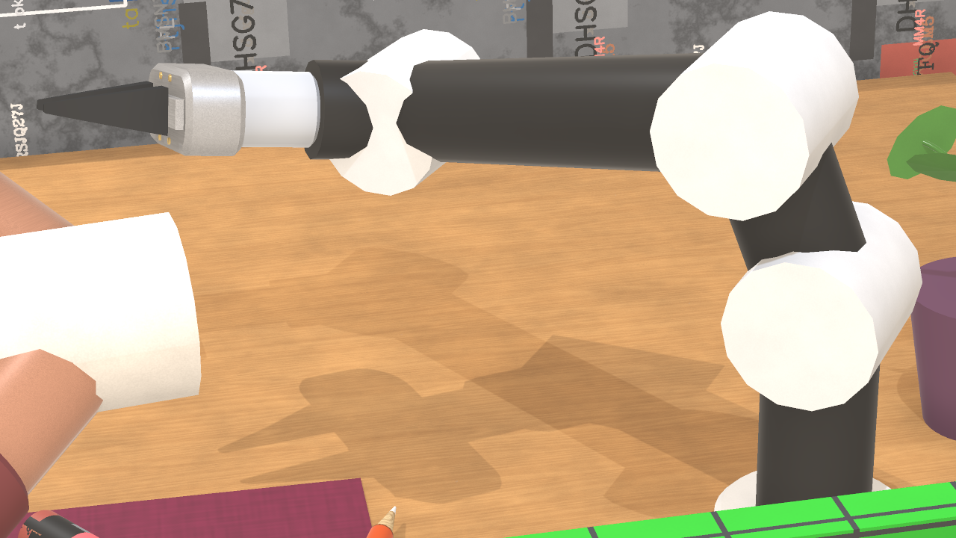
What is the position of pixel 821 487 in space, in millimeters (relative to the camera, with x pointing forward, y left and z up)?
(1231, -201, -128)

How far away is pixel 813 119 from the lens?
1.141 m

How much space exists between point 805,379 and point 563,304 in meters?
0.459

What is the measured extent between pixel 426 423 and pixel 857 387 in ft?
1.247

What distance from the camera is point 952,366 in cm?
138.9

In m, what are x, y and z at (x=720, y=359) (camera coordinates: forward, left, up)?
(1.537, -0.177, -0.066)

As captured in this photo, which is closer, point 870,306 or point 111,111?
point 870,306

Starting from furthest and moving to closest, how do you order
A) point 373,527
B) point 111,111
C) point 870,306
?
1. point 111,111
2. point 373,527
3. point 870,306

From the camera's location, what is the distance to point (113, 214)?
5.953 feet

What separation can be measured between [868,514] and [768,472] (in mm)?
602

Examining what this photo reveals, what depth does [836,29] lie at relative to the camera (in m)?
2.055

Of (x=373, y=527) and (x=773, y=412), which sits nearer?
(x=773, y=412)

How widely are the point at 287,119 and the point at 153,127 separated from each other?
0.314 ft

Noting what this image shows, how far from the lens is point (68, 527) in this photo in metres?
1.278

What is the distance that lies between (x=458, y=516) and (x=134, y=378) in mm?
567

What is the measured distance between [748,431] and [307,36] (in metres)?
0.700

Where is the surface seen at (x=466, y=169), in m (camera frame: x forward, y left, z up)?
(1.890, 0.010, 0.090)

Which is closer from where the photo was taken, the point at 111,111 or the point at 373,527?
the point at 373,527

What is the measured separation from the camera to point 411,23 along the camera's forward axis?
196.7 cm

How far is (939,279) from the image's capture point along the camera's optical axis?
142.3cm

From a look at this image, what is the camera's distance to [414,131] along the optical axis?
1432mm

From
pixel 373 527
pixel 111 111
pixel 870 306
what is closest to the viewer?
pixel 870 306

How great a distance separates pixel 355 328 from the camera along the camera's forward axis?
5.246 ft
